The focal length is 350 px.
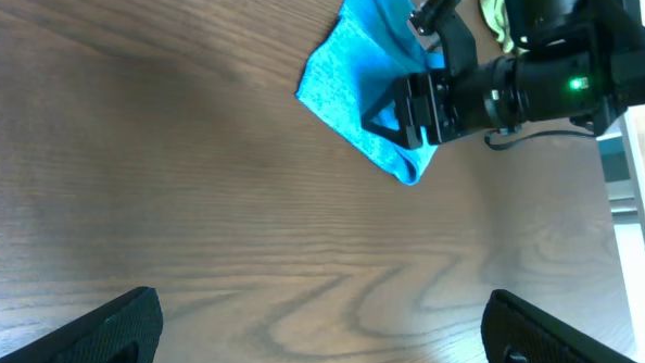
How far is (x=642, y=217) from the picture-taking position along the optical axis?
101.5 centimetres

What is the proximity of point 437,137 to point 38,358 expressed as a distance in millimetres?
301

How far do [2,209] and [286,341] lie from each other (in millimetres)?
221

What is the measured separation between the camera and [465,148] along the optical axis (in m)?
0.507

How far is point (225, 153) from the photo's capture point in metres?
0.294

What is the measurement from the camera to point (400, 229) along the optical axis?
0.403 metres

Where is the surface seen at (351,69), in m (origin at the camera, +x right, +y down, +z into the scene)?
(0.032, -0.124, 0.390)

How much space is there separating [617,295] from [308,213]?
810mm

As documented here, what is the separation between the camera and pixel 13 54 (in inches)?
8.68

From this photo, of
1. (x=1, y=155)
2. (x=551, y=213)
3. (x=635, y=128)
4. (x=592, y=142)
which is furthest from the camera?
(x=635, y=128)

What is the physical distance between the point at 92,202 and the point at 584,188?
2.895ft

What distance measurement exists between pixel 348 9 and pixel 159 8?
8.36 inches

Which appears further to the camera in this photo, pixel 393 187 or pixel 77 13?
pixel 393 187

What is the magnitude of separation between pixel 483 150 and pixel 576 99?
0.305 metres

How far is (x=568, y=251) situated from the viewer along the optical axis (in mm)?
656

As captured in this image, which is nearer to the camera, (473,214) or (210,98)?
(210,98)

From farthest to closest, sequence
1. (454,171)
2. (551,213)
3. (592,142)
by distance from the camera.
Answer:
(592,142) → (551,213) → (454,171)

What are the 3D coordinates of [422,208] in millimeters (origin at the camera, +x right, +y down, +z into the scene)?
(122, 33, 432)

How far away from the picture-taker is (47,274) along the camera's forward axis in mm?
214

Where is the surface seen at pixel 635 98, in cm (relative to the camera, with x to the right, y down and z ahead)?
(19.5, -5.2, 21.9)

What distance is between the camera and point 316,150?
1.149 feet

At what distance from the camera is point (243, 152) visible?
0.999 ft

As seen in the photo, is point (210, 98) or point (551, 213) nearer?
point (210, 98)
